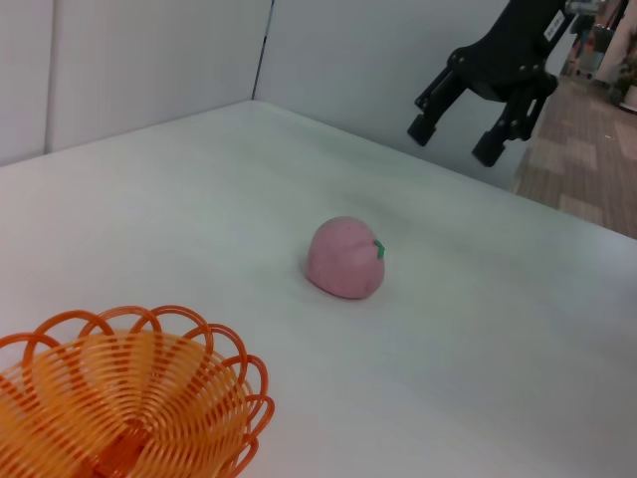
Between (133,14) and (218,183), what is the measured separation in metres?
0.18

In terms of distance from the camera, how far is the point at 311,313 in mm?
423

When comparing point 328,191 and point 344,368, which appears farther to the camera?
point 328,191

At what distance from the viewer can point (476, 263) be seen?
1.847 feet

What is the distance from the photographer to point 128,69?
1.961 feet

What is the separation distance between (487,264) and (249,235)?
226 mm

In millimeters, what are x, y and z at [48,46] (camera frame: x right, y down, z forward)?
(-214, -159, 498)

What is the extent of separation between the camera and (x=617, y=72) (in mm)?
4942

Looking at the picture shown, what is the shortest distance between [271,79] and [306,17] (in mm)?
97

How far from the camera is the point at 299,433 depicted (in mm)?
322

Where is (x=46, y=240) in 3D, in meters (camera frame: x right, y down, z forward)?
(-0.184, -0.001, 0.423)

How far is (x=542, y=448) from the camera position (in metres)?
0.36

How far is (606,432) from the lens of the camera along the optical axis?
0.39 meters

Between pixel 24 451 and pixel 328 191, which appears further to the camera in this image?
pixel 328 191

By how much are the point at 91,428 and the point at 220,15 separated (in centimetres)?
55.2

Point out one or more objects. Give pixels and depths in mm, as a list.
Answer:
- peach (345, 259): 430 mm
- basket (130, 399): 296 mm

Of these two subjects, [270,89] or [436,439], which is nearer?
[436,439]

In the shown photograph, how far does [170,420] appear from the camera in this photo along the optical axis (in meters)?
0.29
